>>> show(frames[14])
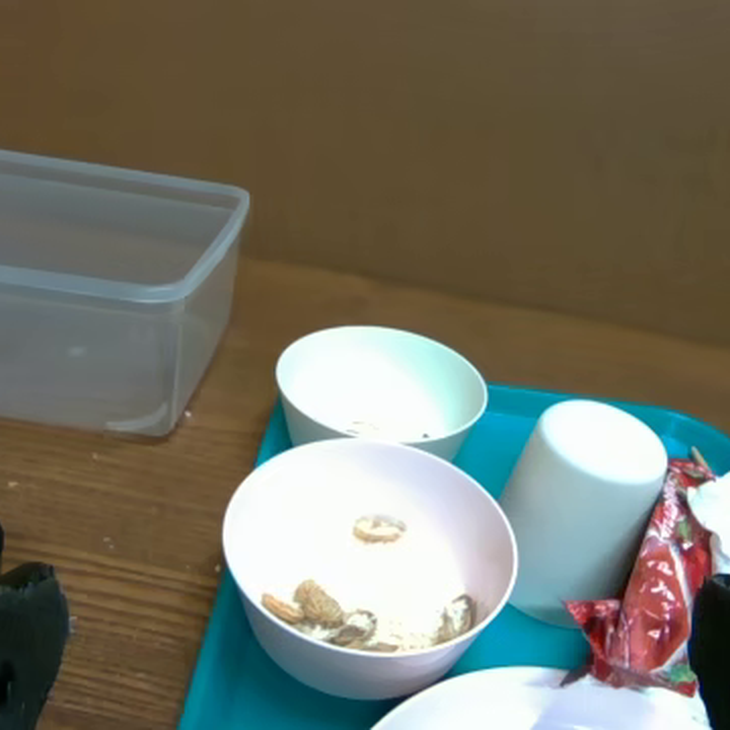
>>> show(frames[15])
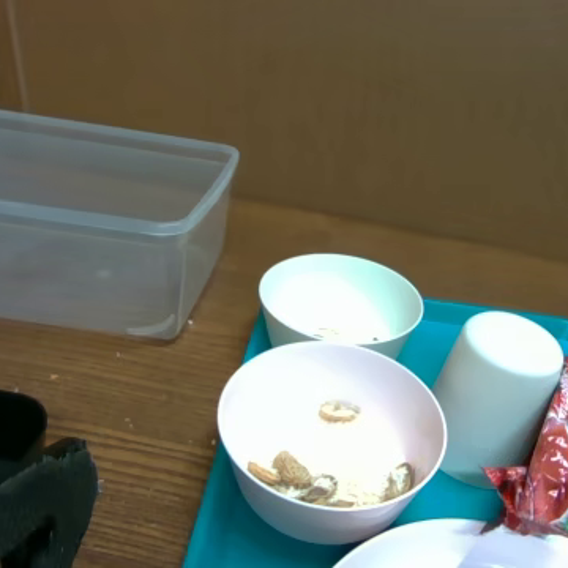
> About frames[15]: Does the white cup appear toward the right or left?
right
